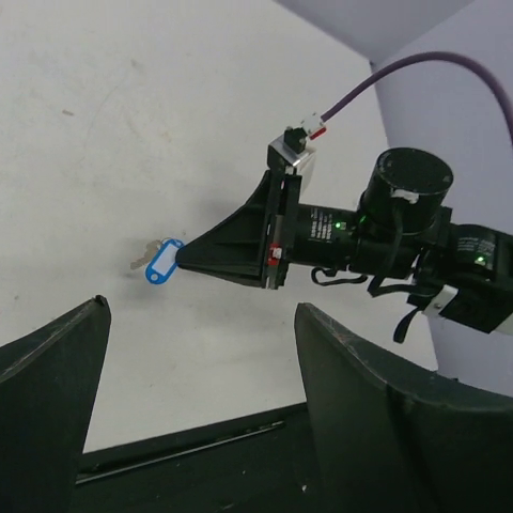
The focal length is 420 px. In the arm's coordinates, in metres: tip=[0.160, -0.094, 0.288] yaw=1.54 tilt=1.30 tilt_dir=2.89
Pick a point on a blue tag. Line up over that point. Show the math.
Blue tag: at (162, 266)
Where the gripper would land: (8, 361)
Gap right in the picture ≈ 0.099 m
Gap up in the picture ≈ 0.086 m
Picture right, in the arm's axes = (cos(yaw), sin(yaw)) = (cos(1.54), sin(1.54)) = (0.031, 1.000)
Picture up, in the arm's axes = (-sin(yaw), cos(yaw)) = (-1.000, 0.031)
Move = gap right × picture right + gap up × picture up = 0.099 × (0.031, 1.000) + 0.086 × (-1.000, 0.031) = (-0.083, 0.102) m
Goal = tip + move = (0.160, -0.094) + (-0.083, 0.102) = (0.077, 0.008) m
Distance to move = √((-0.083)² + 0.102²) = 0.132 m
Already lined up (within 0.02 m)? 0.132 ≥ 0.02, so no
